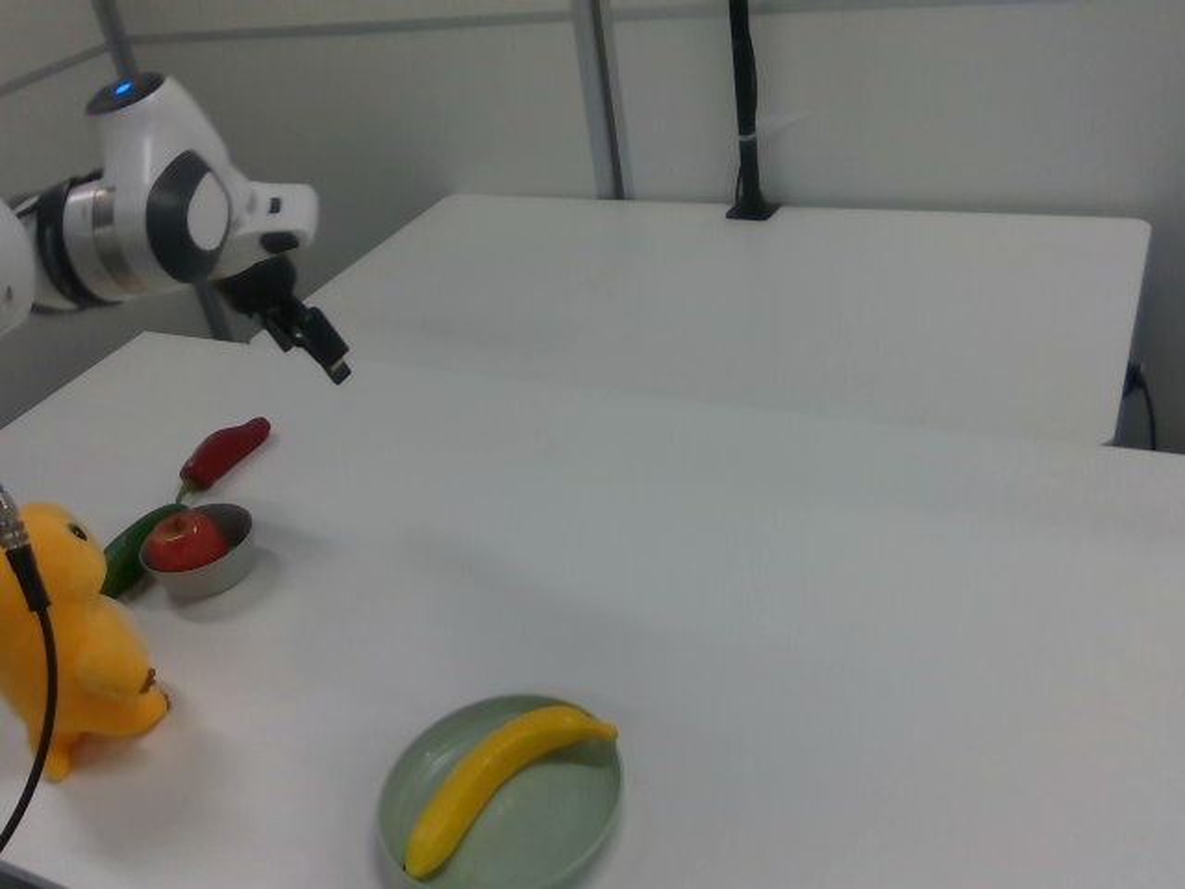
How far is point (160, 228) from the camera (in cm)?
87.7
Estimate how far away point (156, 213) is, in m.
0.88
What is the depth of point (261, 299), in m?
1.06
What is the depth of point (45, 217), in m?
0.90
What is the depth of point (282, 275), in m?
1.06
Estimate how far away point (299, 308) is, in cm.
109.1
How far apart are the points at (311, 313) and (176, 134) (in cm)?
21.4
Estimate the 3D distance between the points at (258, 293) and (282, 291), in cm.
2.4
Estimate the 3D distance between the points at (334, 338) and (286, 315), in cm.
5.0
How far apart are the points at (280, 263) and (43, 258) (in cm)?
22.0
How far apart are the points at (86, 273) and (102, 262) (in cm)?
2.0
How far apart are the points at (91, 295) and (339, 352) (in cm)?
24.9
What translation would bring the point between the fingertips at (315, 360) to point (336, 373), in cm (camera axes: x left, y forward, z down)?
-3.2, -4.8, 1.7
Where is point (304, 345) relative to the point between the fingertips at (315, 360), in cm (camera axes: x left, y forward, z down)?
-0.7, -7.5, -0.9
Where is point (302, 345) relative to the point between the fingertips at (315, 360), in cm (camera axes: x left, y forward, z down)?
-0.6, -7.6, -0.9
